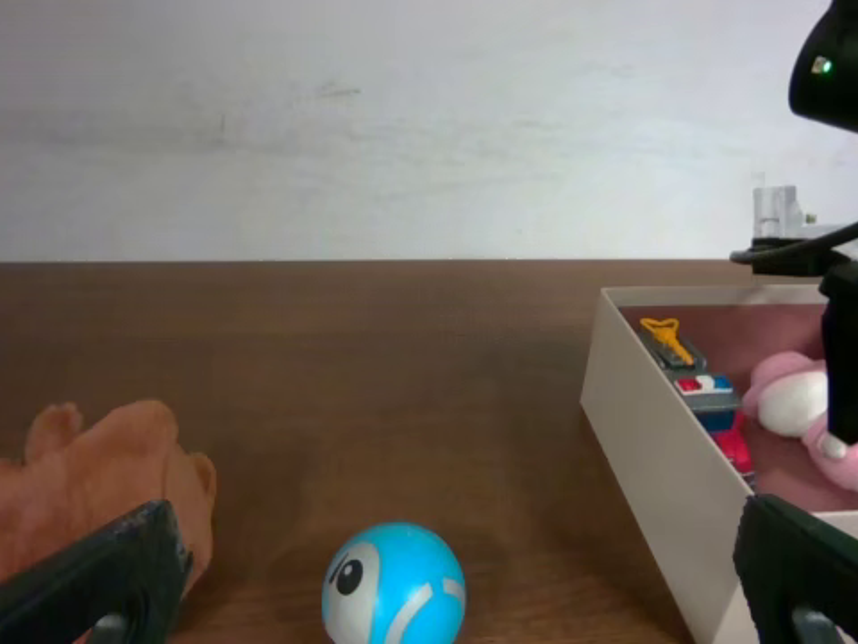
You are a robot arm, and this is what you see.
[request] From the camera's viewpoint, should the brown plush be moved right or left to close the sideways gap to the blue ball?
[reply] right
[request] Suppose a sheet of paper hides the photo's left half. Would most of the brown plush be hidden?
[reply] yes
